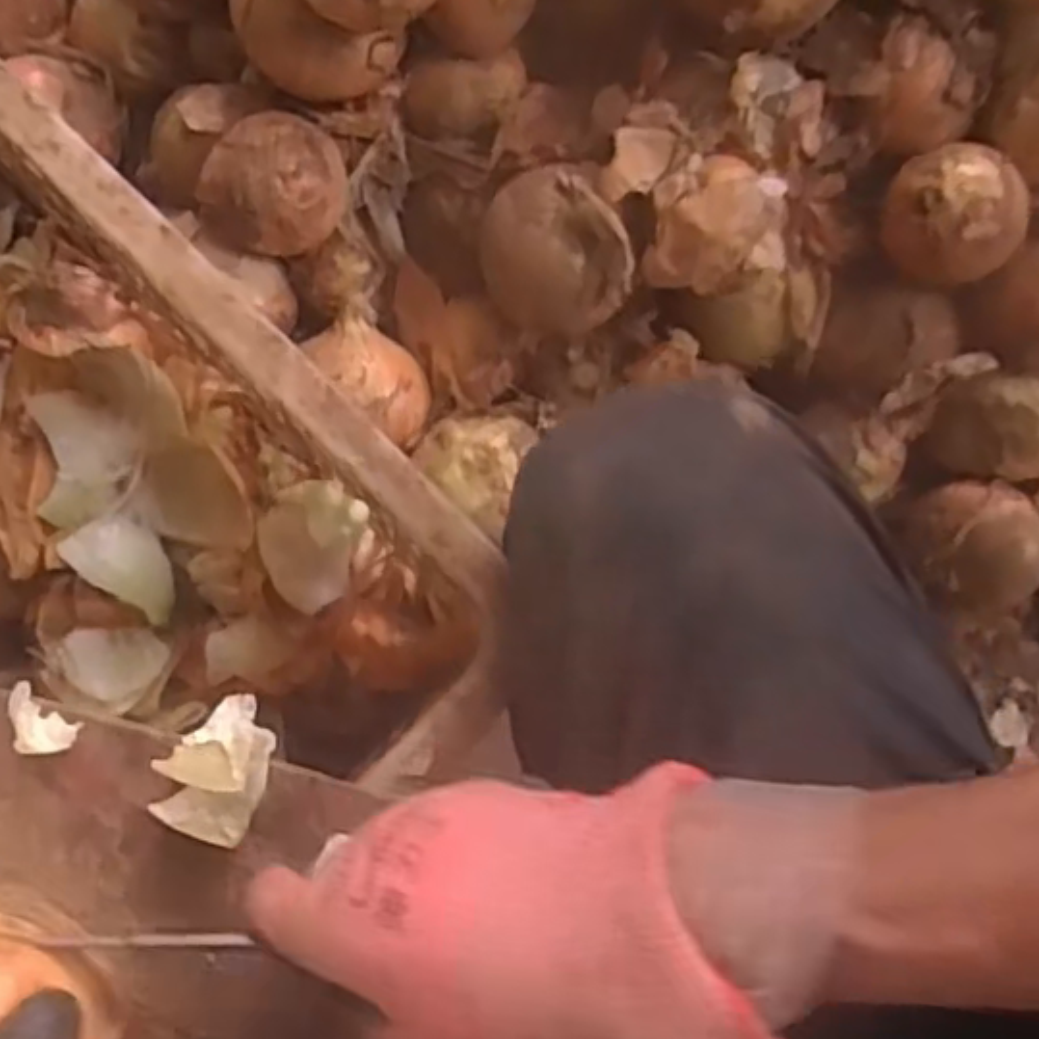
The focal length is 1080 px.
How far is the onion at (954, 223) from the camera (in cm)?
59.5
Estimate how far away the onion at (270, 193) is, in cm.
60.7
